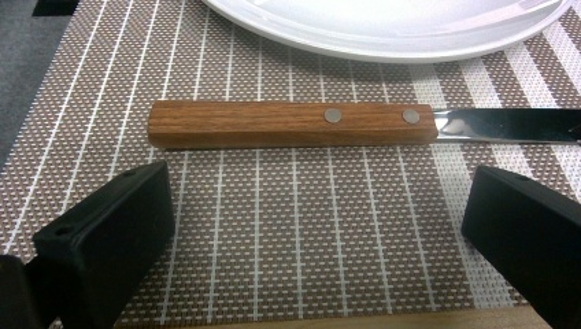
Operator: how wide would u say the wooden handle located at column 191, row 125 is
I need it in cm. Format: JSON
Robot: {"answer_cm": 1.4}
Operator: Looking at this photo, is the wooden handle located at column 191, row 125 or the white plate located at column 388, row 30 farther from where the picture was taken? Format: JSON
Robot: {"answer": "white plate"}
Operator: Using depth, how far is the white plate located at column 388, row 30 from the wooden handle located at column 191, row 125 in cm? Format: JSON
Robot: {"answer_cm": 9.6}
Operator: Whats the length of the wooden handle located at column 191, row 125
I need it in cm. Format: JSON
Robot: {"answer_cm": 9.6}
